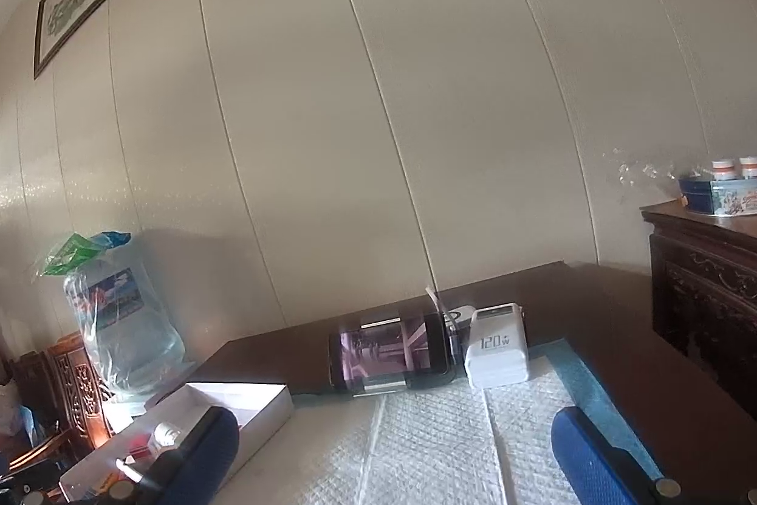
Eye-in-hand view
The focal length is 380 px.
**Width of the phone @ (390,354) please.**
3.4 inches

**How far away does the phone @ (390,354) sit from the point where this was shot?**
17.7 inches

